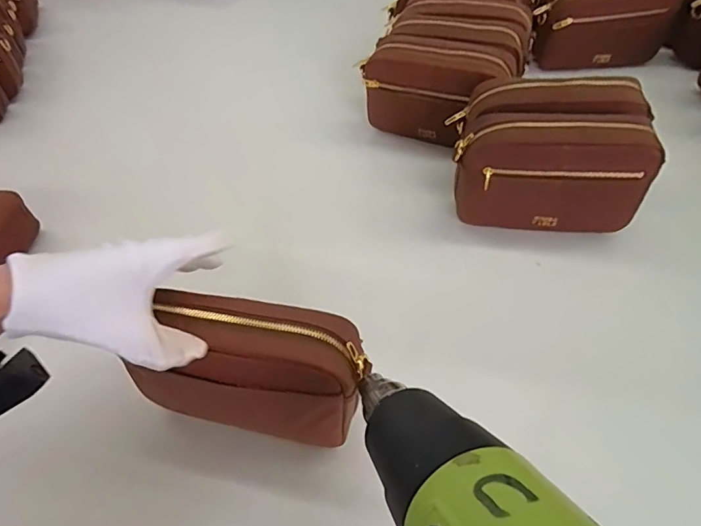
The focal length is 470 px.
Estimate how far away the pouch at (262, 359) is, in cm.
37.5
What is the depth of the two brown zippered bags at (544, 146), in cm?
54.2
